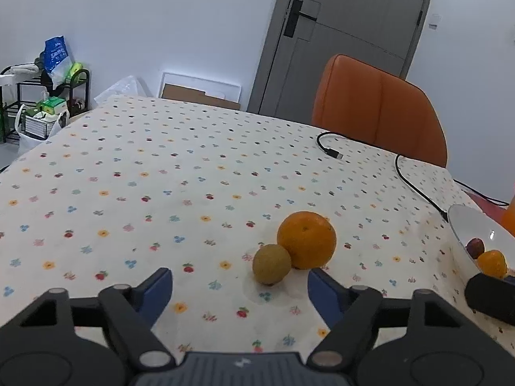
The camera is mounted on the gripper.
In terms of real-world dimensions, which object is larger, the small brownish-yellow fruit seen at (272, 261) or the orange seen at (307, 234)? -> the orange
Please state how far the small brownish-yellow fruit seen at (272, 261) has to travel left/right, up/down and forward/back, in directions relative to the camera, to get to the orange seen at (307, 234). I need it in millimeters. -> 25 mm right, 15 mm up and 11 mm forward
